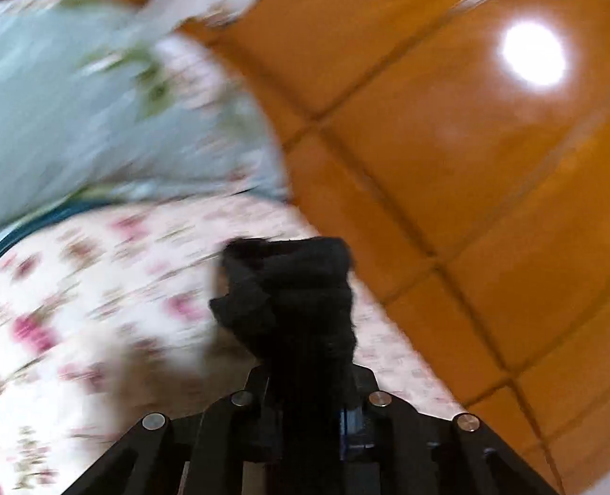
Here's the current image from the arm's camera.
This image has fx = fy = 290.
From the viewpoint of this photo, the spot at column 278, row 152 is 621 mm away.
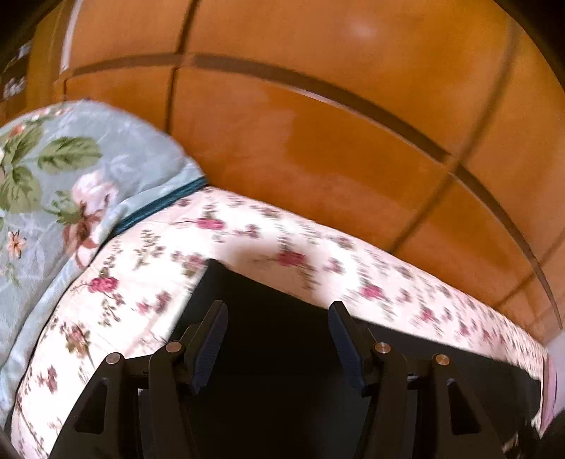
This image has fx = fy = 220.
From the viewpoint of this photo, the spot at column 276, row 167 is 272 mm away.
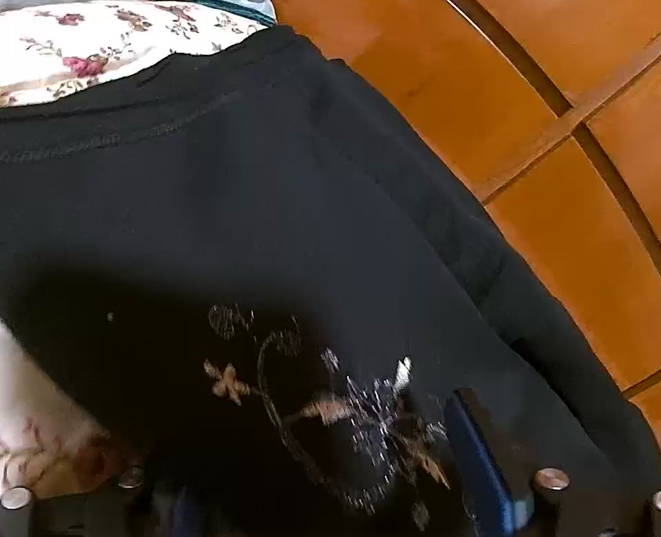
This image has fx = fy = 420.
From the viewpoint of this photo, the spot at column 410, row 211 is 236 mm away.
